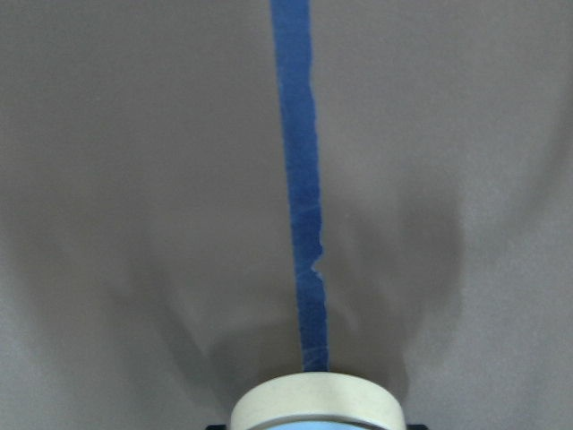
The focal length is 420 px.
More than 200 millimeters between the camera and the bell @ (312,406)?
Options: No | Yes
No
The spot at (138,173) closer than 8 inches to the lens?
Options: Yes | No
Yes
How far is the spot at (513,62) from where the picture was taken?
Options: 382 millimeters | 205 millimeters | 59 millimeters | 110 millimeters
110 millimeters
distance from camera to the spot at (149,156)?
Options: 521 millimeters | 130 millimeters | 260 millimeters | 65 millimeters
130 millimeters
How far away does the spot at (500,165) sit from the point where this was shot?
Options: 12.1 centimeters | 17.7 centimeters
12.1 centimeters
